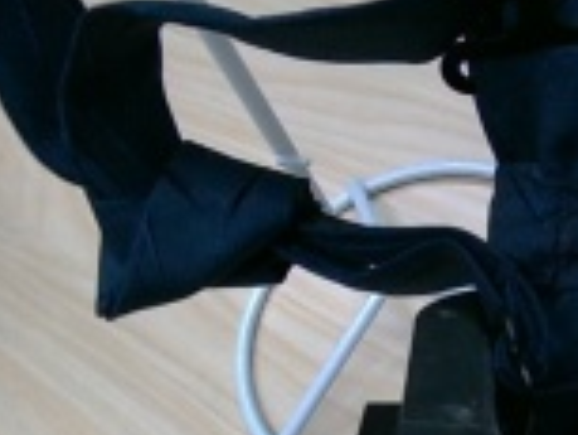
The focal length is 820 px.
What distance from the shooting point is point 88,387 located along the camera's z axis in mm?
332

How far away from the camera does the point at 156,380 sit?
32.0 cm

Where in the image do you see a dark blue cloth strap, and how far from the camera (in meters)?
(561, 85), 0.086 meters

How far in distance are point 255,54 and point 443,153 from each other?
0.124m

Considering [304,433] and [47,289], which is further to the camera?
[47,289]

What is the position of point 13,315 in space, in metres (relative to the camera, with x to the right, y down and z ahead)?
(-0.112, 0.042, 0.373)

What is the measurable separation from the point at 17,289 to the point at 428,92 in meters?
0.194

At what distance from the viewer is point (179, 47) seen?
44.1 cm

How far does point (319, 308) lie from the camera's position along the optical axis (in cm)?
30.7

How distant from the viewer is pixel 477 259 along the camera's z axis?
8.8cm

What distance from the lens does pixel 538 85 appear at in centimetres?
8.7

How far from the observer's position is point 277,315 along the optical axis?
313 mm

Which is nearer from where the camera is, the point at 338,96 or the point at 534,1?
the point at 534,1

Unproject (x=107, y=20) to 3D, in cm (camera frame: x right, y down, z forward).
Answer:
(-1.9, -2.1, 9.8)

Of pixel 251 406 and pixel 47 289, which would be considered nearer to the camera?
pixel 251 406

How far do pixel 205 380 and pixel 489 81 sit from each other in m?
0.239

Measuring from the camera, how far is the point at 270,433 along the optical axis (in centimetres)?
28.0

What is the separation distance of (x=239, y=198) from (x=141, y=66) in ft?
0.061
